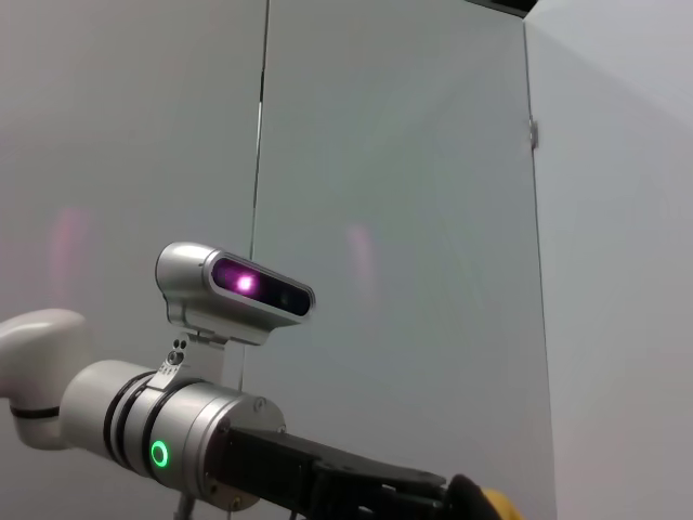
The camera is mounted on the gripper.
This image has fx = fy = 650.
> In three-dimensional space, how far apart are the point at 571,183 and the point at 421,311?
10.6 inches
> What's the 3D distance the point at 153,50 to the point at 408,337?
18.0 inches
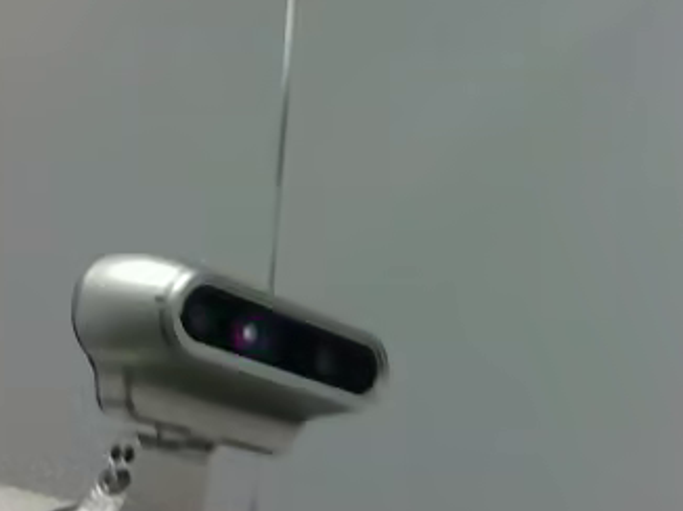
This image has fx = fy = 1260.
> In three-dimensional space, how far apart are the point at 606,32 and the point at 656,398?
10.2 inches
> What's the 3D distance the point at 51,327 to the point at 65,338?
0.4 inches
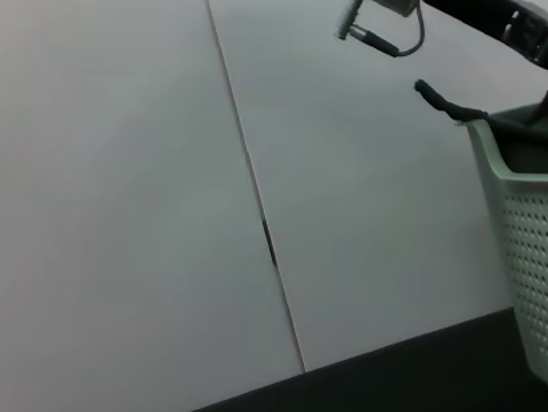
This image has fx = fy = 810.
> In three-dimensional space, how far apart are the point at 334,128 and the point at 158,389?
10.8 inches
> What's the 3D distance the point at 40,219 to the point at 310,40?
10.8 inches
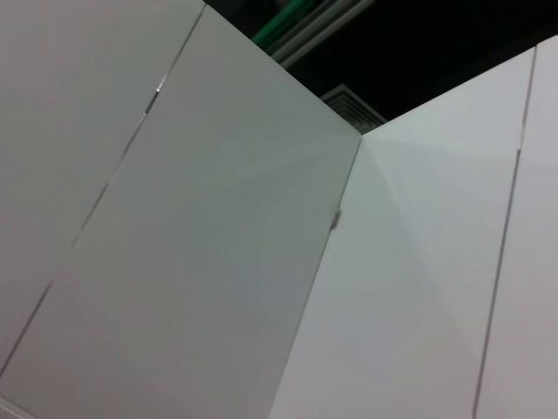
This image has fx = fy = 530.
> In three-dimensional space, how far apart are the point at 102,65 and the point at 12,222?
10.2 inches
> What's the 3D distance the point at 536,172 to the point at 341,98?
108.1 inches
